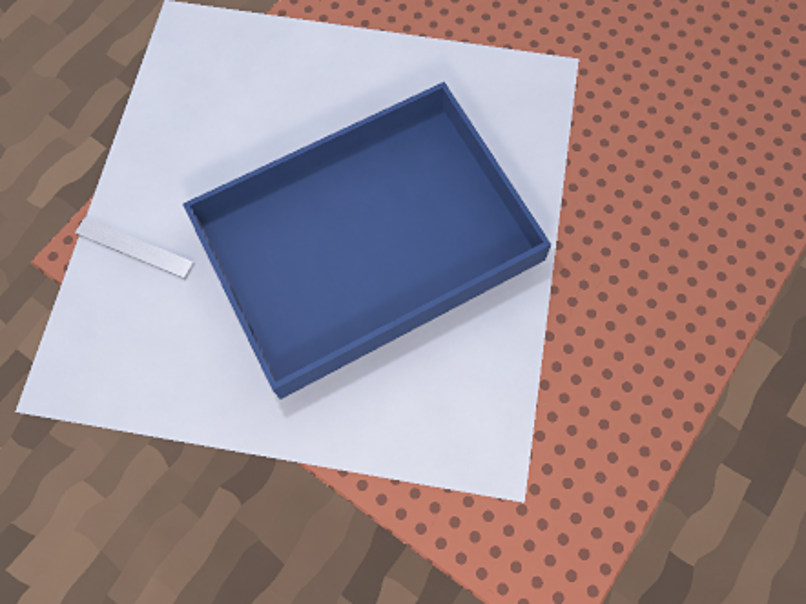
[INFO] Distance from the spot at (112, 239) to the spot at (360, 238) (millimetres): 200
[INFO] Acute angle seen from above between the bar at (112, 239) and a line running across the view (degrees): 23
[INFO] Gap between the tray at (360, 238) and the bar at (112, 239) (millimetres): 14
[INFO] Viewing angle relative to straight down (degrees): 19
